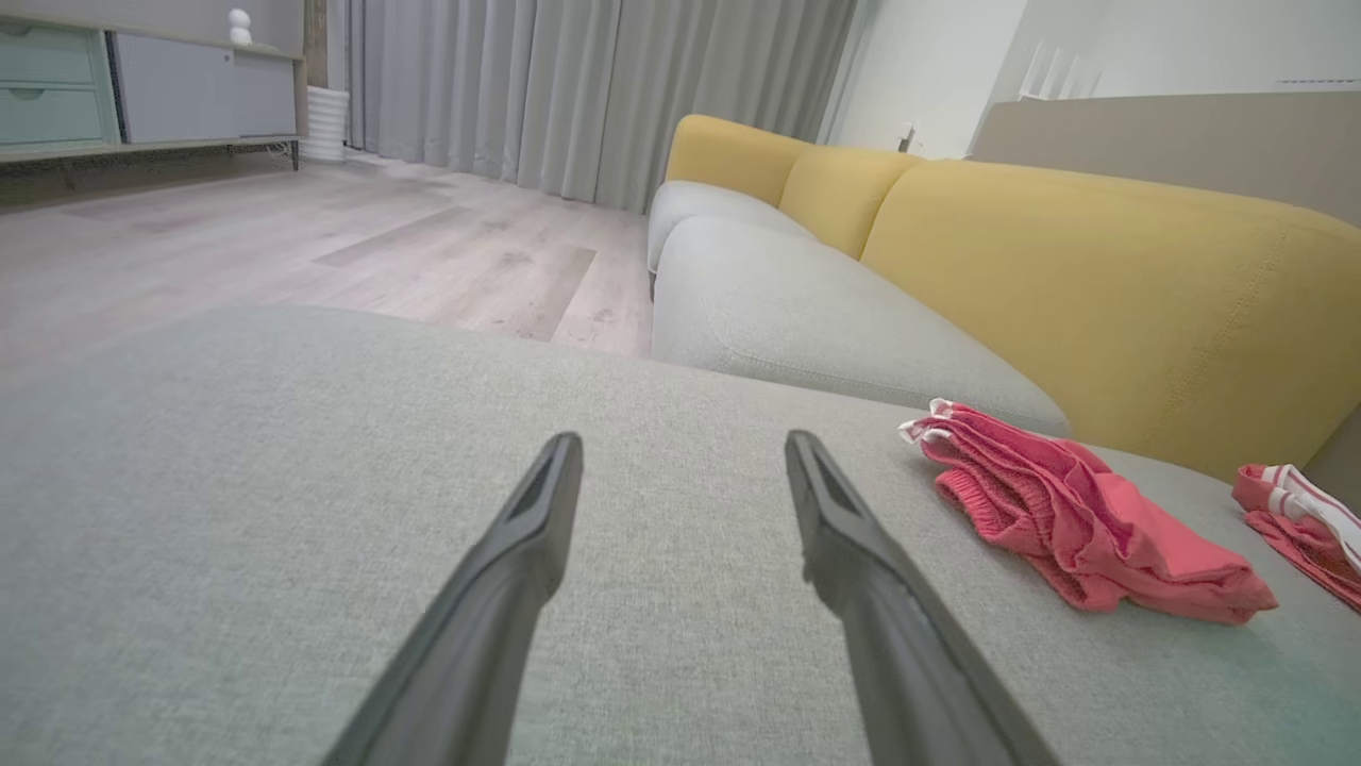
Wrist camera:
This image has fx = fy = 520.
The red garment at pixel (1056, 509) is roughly 0.068 metres across.
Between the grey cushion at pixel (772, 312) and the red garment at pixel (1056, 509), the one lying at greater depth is the grey cushion.
